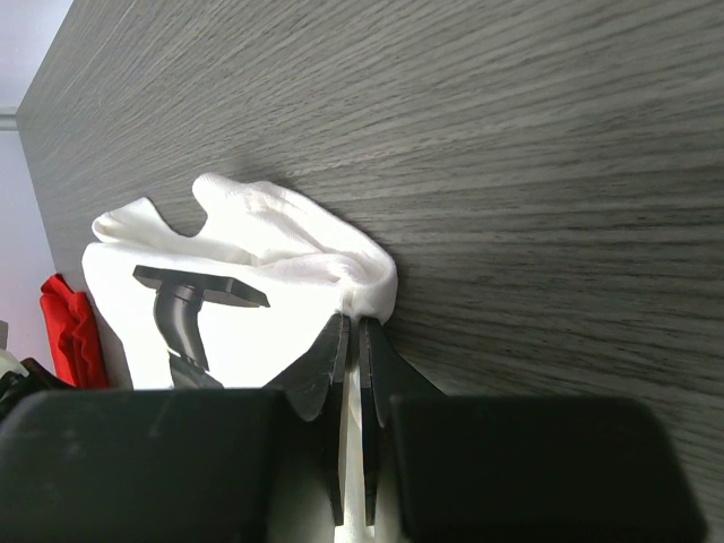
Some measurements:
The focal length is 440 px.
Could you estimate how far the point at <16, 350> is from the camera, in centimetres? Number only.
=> 67.8
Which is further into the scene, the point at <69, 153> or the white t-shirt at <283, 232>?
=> point at <69, 153>
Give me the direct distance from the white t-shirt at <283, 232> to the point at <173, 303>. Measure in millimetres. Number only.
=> 88
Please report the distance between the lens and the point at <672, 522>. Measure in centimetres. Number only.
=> 2.9
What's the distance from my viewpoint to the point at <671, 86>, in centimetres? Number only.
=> 7.8
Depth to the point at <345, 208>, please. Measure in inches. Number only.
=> 5.9
